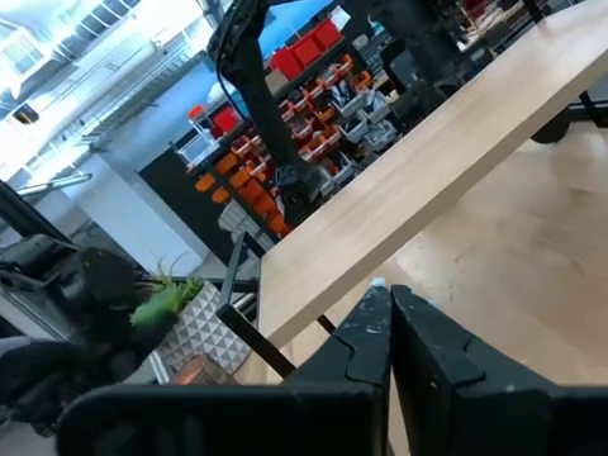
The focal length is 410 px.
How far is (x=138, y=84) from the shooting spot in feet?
12.84

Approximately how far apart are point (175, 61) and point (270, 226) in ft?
7.07

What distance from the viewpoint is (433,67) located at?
54.3 cm

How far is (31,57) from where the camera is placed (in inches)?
135.37

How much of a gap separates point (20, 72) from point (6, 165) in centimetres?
93.8

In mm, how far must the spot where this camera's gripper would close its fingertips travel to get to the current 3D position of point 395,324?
23

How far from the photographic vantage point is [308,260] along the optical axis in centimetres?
32.8

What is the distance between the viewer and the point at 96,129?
13.136 ft

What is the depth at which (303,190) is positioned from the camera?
0.73m

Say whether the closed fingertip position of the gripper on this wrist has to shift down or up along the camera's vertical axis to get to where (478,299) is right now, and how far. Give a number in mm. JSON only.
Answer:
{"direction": "down", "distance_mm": 49}

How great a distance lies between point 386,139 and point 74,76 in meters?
3.00

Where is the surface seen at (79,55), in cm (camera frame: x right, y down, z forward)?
(-190.9, -147.8, 369.6)

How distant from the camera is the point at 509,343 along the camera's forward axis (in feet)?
1.00

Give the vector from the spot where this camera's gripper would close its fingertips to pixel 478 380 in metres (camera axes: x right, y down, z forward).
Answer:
(0.003, 0.002, -0.051)

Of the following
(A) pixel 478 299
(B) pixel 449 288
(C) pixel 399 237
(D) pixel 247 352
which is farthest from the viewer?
(D) pixel 247 352

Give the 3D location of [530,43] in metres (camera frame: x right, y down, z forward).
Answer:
(0.218, -0.178, 0.373)

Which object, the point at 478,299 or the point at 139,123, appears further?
the point at 139,123

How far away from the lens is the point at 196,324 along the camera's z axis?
0.63 m

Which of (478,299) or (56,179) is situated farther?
(56,179)

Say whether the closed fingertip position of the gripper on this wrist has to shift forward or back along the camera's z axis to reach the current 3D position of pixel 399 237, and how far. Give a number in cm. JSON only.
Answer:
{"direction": "forward", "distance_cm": 14.5}

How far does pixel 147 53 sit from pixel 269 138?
12.172ft

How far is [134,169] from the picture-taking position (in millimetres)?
4091

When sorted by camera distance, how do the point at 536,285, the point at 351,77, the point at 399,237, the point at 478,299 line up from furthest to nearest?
the point at 351,77
the point at 478,299
the point at 536,285
the point at 399,237

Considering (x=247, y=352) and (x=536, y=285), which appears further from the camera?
(x=247, y=352)

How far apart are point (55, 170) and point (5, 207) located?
3.85m

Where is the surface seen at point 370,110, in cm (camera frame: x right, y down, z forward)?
(38.9, -67.9, 234.7)

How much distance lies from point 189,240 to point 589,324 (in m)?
4.19
